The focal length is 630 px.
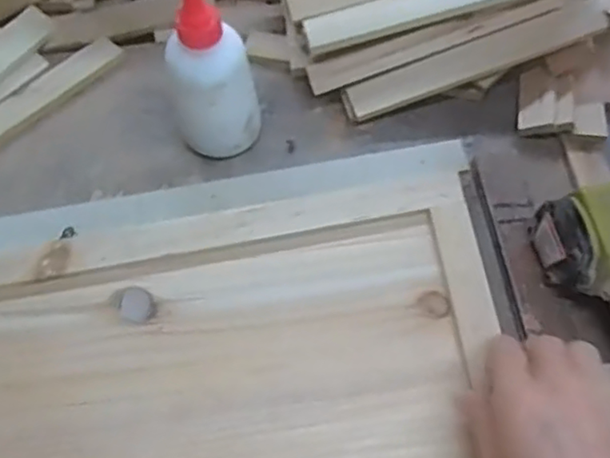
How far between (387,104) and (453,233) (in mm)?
125

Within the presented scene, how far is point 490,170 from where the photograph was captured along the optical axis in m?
0.48

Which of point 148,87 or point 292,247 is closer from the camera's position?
point 292,247

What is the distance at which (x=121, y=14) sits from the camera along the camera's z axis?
0.57m

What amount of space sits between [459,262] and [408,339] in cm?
6.6

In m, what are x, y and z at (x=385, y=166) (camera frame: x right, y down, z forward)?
(0.062, -0.045, 0.476)

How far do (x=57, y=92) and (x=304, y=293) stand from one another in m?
0.28

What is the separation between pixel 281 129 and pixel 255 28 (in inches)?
4.21

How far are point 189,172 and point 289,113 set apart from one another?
96 mm

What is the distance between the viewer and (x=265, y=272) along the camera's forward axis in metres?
0.45

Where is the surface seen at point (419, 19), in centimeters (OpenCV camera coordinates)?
(8.9, -16.0, 49.5)

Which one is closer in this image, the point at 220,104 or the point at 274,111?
the point at 220,104

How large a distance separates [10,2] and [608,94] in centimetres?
50.2

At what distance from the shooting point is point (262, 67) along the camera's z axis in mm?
538

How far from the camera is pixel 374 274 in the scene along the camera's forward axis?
0.45m

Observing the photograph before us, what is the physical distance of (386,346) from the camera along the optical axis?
0.42 m

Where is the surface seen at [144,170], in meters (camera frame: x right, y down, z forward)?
(-0.126, -0.044, 0.505)

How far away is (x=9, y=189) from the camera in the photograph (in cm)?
49.7

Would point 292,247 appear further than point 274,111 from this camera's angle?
No

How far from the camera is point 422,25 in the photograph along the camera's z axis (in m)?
0.49

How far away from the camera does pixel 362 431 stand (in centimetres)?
39.8
